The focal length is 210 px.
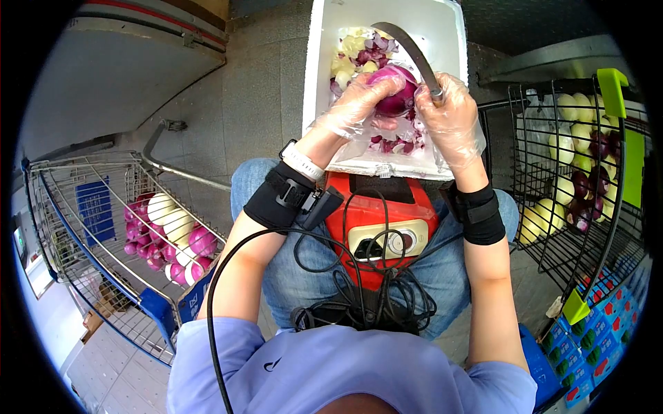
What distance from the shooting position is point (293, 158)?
258 millimetres

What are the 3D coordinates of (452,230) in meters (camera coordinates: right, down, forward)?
(0.222, 0.052, 0.357)

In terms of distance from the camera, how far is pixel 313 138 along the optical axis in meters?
0.250

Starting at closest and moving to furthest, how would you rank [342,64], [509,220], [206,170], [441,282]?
[509,220] → [441,282] → [342,64] → [206,170]

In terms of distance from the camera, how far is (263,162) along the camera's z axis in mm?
337

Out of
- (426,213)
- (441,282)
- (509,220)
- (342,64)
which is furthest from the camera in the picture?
(342,64)

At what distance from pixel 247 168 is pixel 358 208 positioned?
0.320m

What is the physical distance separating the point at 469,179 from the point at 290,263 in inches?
12.22

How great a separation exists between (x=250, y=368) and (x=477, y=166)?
364mm

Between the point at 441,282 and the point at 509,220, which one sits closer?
the point at 509,220

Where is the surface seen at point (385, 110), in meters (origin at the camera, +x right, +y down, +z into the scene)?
(0.067, -0.124, 0.261)

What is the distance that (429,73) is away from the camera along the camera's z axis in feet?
0.601

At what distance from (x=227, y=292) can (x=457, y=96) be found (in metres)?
0.358

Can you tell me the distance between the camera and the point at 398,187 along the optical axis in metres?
0.925

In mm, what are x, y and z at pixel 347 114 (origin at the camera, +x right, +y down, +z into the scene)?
(13, -105, 237)

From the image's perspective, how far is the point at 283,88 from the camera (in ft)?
2.589

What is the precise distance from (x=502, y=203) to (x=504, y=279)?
13.9 cm

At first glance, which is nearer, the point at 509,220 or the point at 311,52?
the point at 509,220

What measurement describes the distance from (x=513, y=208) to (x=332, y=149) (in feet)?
1.118

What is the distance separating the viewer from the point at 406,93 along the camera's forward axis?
237 mm

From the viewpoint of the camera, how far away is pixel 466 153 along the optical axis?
22.1 centimetres

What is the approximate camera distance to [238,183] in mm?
320
